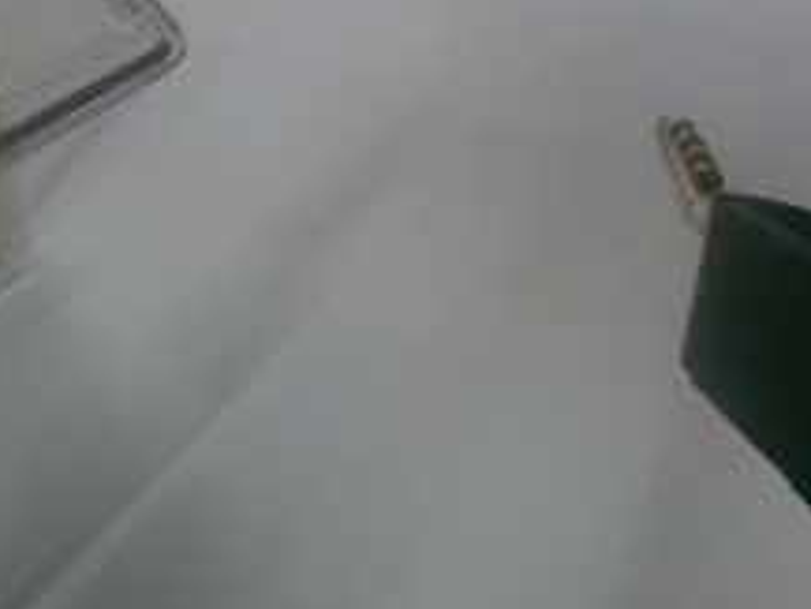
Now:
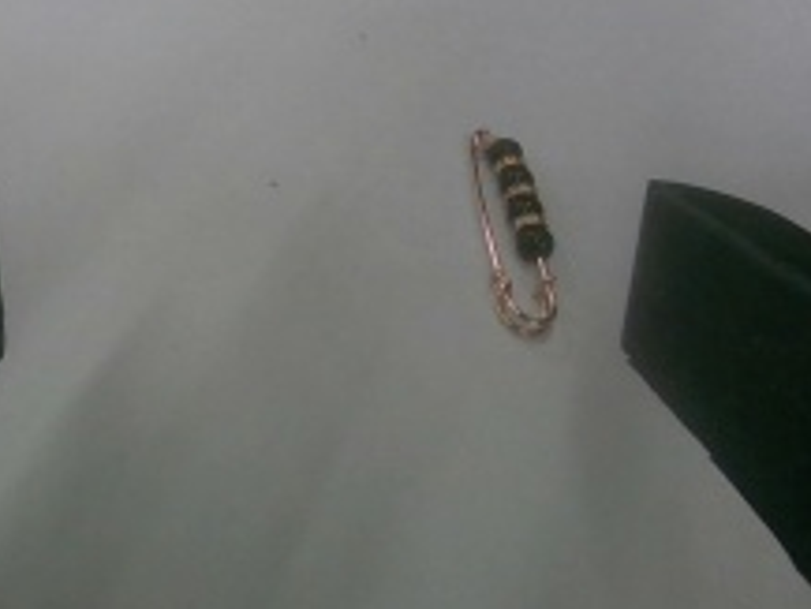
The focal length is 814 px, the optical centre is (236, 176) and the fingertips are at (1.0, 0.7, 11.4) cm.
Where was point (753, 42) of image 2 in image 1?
out of view
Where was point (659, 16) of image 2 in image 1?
[794, 59]
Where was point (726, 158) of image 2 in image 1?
out of view
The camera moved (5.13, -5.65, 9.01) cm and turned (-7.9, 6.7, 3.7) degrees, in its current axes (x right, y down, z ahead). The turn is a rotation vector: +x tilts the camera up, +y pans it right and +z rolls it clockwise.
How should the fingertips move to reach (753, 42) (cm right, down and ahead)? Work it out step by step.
Match in image 1: out of view, so can't triangulate
Estimated depth: about 24.6 cm
Right of the camera: about 15.8 cm
Down from the camera: about -4.1 cm
Offset = (right, down, depth) - fingertips = (15.8, -4.1, 24.6) - (1.0, 0.7, 11.4) = (14.8, -4.8, 13.2) cm
If I closed now, would that point be between the fingertips? no
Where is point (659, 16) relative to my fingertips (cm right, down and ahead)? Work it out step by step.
Match in image 1: (794, 59)
Lens distortion: small
With the camera's turn undone = (794, 59) rotated by (7.9, -6.7, -3.7) degrees = (667, -78)
Shift in y = -78 - 16 = -94 px
Pixels from centre = -78 - 176 = -254 px
Depth = (focal length * move down - pixels from centre * move ahead) / shift = (814 * (-5.65) - (-254) * 9.01) / (-94) = (-4599.1 - (-2288.54)) / (-94) = -2310.56 / (-94) = 24.6 cm
Right of the camera = (x - centre x) * depth / focal length = (659 - 236) * 24.6 / 814 = 12.8 cm
Down from the camera = (y - centre y) * depth / focal length = (16 - 176) * 24.6 / 814 = -4.8 cm
Offset = (right, down, depth) - fingertips = (12.8, -4.8, 24.6) - (1.0, 0.7, 11.4) = (11.8, -5.5, 13.2) cm
If I closed now, would that point be between the fingertips? no
